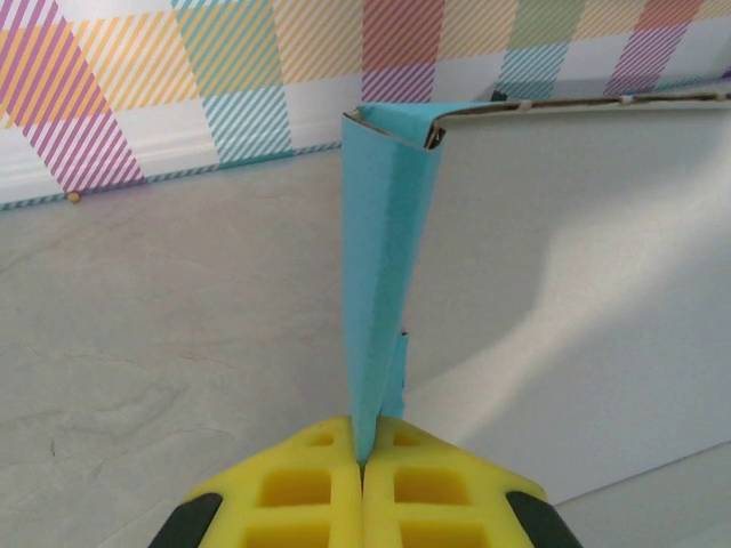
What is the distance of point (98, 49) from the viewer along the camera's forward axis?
39.9 centimetres

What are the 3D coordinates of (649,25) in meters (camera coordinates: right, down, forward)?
(0.361, -0.311, 0.552)

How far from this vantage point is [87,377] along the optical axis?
37.5cm

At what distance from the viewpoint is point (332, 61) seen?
1.550 ft

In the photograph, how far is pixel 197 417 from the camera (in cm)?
35.8

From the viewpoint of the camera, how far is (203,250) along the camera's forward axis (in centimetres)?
45.1

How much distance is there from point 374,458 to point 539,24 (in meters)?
0.574

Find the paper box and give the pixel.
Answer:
(383,230)

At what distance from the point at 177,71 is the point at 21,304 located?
0.266 m

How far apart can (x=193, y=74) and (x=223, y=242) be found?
169mm

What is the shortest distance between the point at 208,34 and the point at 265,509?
17.98 inches

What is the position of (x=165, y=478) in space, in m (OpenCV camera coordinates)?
(-0.145, 0.152, 0.333)

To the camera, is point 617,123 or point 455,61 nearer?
point 617,123

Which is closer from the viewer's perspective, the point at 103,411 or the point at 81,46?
the point at 103,411

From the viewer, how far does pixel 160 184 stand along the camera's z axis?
506 mm

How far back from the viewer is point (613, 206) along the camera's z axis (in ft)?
0.323

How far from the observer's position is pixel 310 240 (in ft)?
1.512
